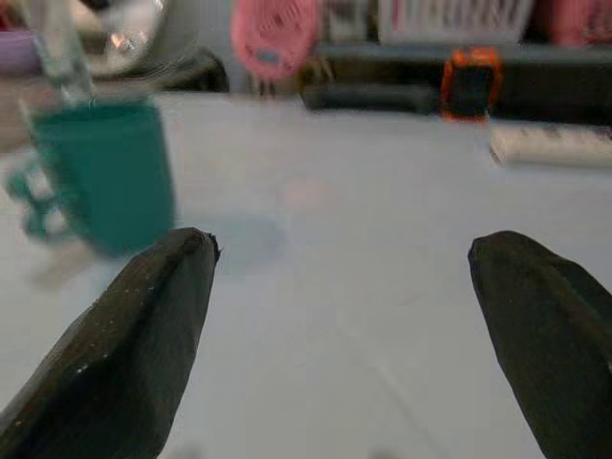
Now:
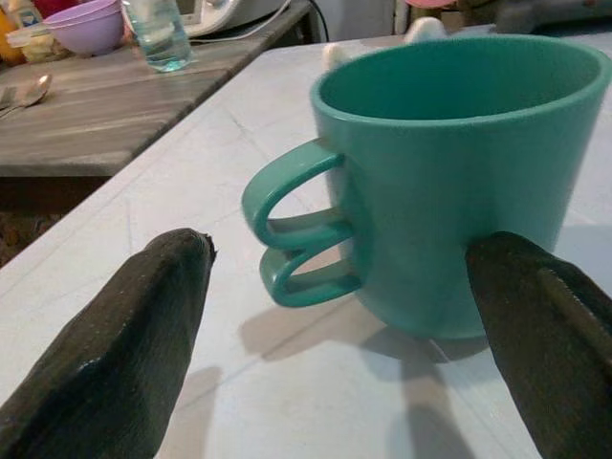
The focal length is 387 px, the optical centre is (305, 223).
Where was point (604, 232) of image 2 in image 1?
[247, 213]
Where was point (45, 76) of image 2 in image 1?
out of view
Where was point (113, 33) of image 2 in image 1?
[30, 61]
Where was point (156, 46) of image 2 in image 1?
[60, 78]
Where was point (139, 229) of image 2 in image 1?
out of view
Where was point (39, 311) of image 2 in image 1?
out of view
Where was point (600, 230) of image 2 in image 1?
[246, 212]
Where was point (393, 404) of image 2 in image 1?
[84, 271]
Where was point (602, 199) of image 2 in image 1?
[262, 199]
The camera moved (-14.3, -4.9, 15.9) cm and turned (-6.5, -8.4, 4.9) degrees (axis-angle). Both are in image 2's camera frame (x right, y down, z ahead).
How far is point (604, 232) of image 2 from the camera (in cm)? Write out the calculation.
In image 1: (247, 213)
Lens distortion: small
Without the rotation = (247, 213) rotated by (6.5, 8.4, -4.9) degrees = (301, 172)
Parallax in x = 301 - 604 = -303 px
Pixels from centre = 301 - 305 = -4 px
Depth = (focal length * move right - pixels from centre * move ahead) / parallax = (387 * (-14.3) - (-4) * 15.9) / (-303) = (-5534.1 - (-63.6)) / (-303) = -5470.5 / (-303) = 18.1 cm
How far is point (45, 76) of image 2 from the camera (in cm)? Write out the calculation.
In image 1: out of view, so can't triangulate
Estimated depth: about 57.5 cm
